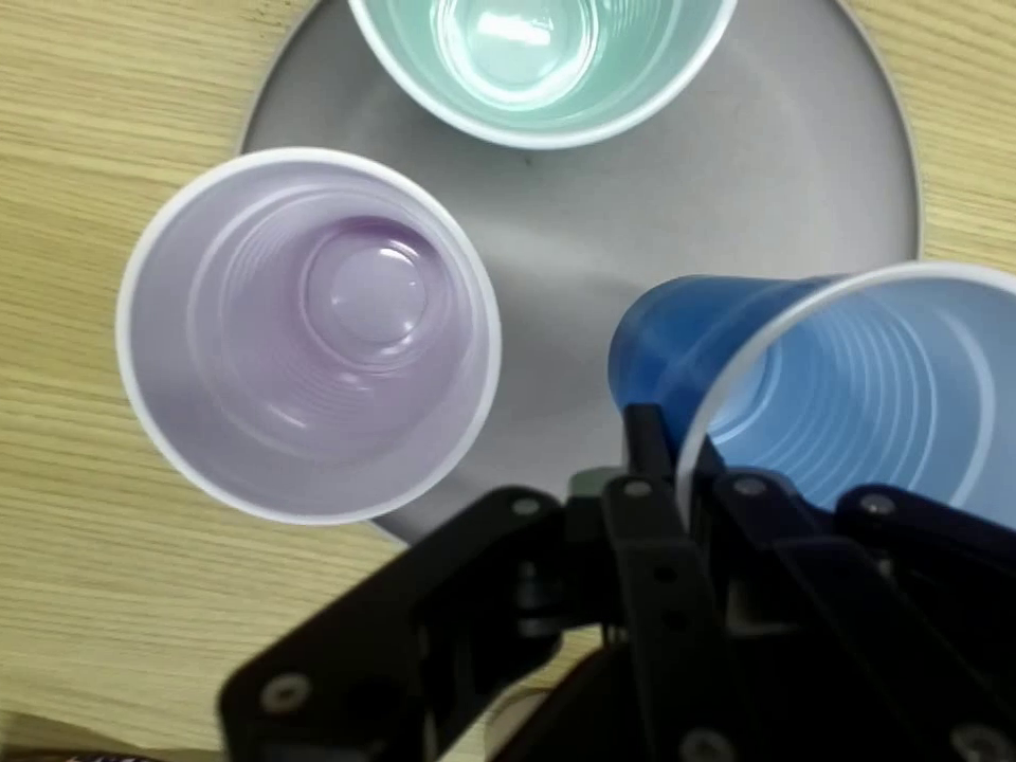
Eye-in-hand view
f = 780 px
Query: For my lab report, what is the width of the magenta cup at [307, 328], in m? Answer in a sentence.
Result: The estimated width of the magenta cup at [307, 328] is 0.093 m.
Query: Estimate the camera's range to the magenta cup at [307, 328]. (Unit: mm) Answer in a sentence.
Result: The distance from the camera to the magenta cup at [307, 328] is 301 mm.
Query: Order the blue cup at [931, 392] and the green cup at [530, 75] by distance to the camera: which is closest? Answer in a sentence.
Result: In the depth comparison of the blue cup at [931, 392] and the green cup at [530, 75], the closer one is the blue cup.
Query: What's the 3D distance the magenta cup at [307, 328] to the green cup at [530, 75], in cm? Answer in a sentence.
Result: The straight-line distance between the magenta cup at [307, 328] and the green cup at [530, 75] is 12.8 cm.
